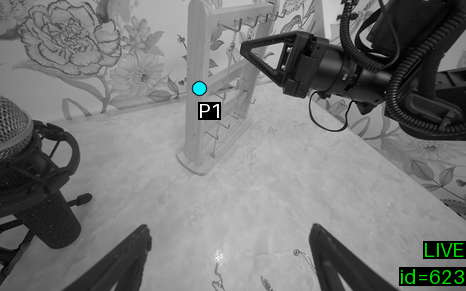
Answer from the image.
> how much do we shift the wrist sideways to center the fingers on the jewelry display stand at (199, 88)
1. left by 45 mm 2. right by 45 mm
1
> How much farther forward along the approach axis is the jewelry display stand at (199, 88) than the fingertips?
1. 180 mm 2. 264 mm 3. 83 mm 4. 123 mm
1
